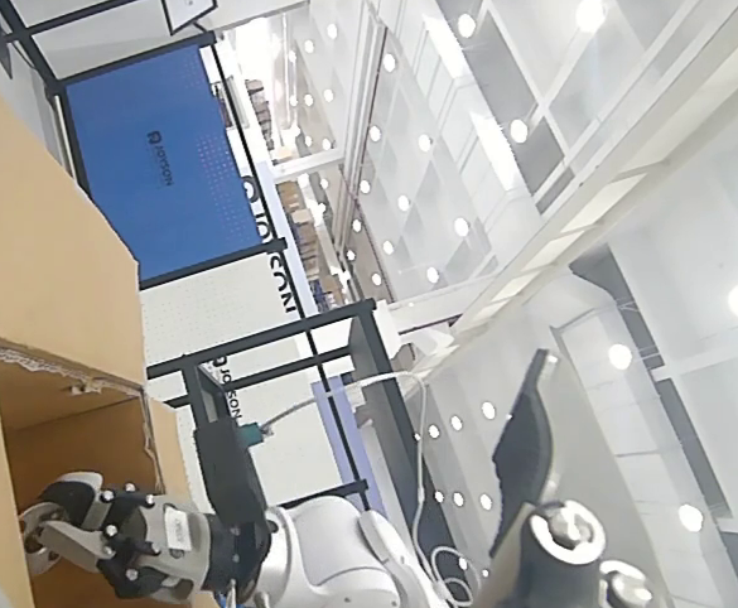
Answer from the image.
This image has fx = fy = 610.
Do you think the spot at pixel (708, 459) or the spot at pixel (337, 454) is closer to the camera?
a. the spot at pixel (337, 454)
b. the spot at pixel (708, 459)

a. the spot at pixel (337, 454)

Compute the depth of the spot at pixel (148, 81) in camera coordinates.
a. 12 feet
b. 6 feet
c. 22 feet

a. 12 feet

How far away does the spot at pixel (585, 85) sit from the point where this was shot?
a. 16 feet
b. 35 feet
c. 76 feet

a. 16 feet

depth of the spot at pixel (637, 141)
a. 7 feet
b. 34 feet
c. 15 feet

c. 15 feet

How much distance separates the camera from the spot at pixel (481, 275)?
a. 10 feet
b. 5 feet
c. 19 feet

c. 19 feet

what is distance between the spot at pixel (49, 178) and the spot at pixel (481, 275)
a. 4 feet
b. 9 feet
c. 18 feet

c. 18 feet

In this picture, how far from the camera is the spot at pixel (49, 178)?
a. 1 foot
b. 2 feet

a. 1 foot

